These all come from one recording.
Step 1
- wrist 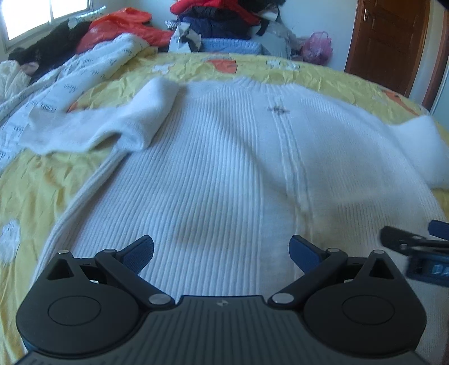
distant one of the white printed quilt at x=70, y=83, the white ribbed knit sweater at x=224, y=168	white printed quilt
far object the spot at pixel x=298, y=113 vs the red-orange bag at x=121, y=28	red-orange bag at x=121, y=28
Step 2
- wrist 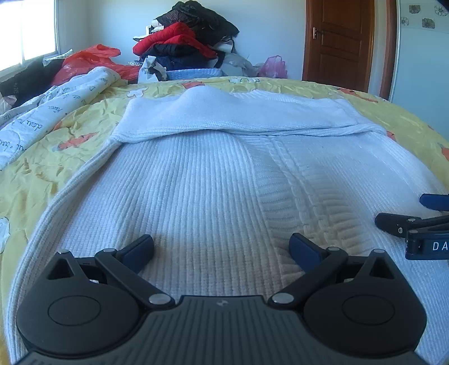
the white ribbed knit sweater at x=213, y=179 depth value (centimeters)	19.6
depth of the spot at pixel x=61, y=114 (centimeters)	35.3
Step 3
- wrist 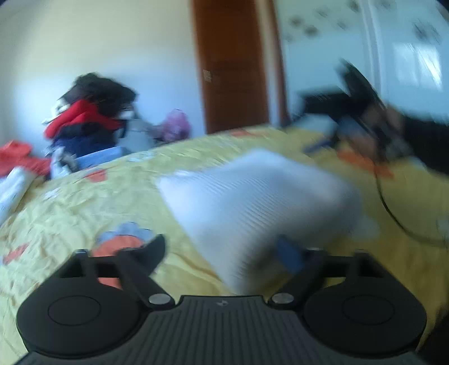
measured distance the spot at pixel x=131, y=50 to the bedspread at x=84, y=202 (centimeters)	217.4
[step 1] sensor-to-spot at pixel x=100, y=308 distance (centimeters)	4.8
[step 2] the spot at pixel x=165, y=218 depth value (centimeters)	15.9
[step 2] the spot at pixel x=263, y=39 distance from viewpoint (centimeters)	180.7
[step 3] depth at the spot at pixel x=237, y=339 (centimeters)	4.4
